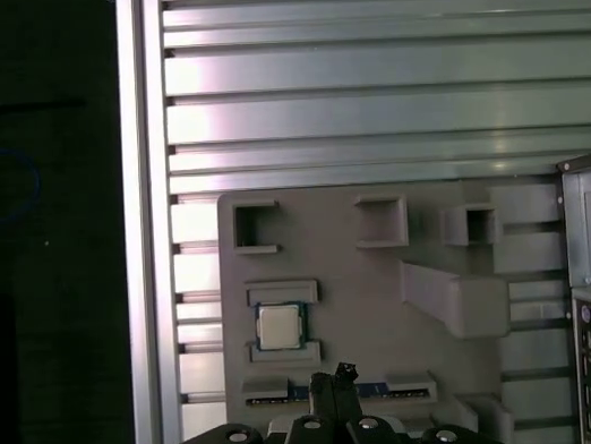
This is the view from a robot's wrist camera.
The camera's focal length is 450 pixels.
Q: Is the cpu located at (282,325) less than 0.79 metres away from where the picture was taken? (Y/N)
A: Y
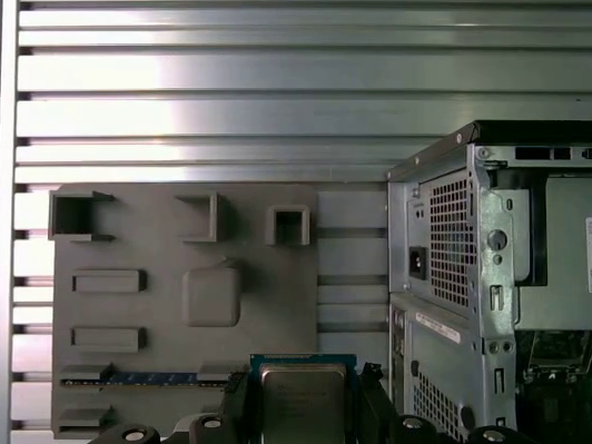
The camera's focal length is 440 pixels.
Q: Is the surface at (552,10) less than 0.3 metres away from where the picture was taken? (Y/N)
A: N
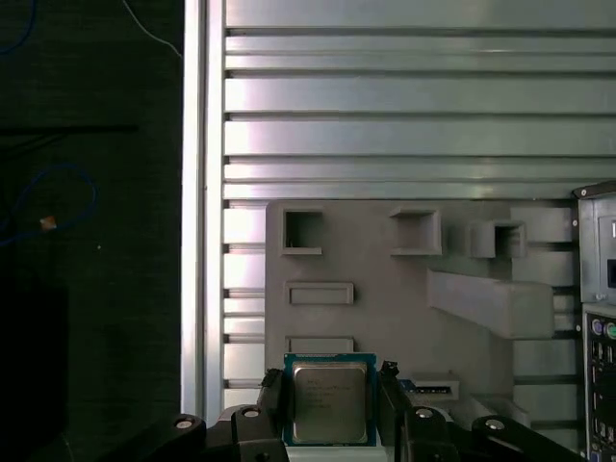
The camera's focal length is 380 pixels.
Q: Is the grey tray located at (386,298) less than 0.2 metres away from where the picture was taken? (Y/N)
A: N
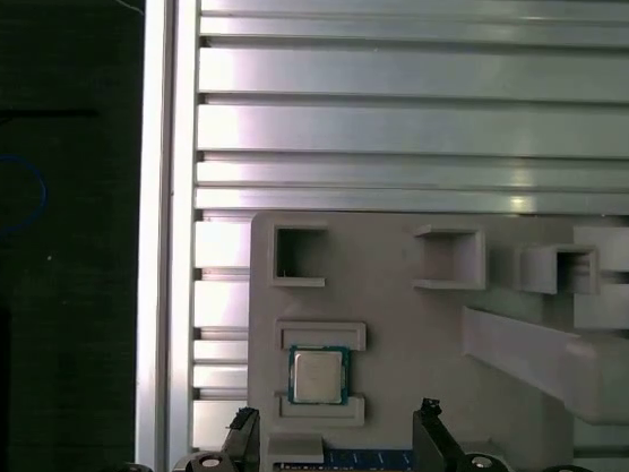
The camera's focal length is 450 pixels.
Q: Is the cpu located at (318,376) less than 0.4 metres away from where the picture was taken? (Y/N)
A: Y
